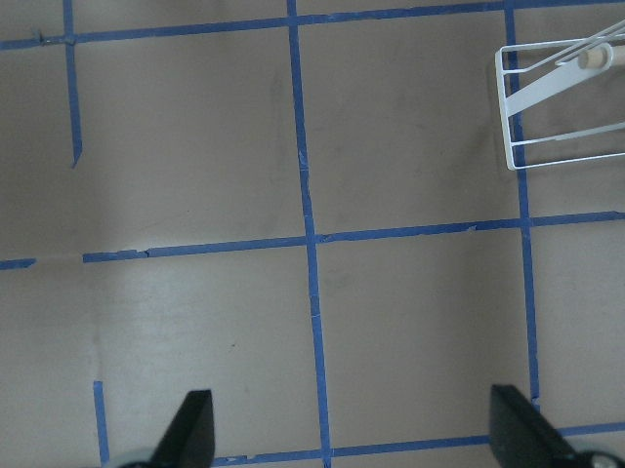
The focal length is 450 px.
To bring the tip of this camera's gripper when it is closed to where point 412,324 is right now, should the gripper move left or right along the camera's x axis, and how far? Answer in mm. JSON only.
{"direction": "right", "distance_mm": 96}

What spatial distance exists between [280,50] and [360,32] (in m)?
0.09

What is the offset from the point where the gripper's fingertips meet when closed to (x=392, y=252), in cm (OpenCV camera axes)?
(7.3, -3.8, 33.6)

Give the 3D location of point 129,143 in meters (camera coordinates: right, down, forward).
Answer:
(-0.199, -0.097, 0.489)

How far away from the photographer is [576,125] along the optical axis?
49.4 centimetres

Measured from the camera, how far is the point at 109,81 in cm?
48.7

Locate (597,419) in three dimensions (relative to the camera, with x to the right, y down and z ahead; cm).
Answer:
(31.6, 20.8, 50.5)

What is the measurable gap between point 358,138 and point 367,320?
0.20 meters

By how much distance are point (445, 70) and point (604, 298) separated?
1.005ft

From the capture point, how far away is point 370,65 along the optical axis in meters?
0.49

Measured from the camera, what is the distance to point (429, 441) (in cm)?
50.4

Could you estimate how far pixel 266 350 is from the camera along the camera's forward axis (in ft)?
1.63

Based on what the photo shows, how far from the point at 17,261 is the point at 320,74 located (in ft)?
1.27

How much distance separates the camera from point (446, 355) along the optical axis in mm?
501

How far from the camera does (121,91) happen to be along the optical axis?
1.598 feet

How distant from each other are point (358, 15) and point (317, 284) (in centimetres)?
29.4

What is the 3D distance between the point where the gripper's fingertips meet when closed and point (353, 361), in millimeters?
351

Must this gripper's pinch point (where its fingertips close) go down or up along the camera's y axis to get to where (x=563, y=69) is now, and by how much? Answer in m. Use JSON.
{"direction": "up", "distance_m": 0.189}

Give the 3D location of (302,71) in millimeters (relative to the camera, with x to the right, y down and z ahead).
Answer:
(-13, -175, 488)

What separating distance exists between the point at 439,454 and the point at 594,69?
411mm

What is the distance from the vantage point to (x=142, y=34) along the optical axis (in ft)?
1.59

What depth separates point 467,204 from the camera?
19.51 inches
